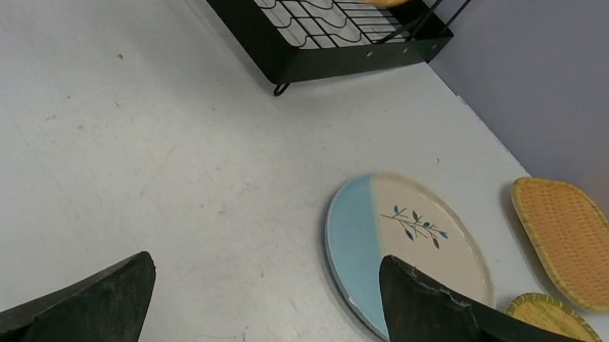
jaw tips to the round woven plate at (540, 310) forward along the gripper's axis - 12 cm
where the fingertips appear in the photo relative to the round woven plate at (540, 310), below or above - above
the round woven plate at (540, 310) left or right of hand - right
